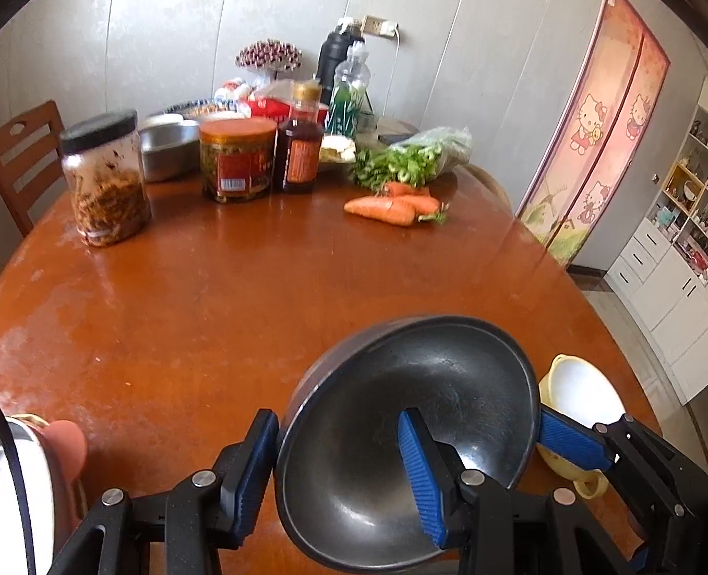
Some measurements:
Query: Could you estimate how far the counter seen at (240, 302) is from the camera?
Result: about 10.3 inches
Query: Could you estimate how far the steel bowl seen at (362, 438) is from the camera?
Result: about 4.9 inches
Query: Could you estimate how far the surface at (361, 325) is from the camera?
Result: about 10.7 inches
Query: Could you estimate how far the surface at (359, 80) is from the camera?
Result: about 20.8 inches
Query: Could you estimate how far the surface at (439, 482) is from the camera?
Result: about 2.8 inches
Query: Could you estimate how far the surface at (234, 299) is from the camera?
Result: about 10.3 inches
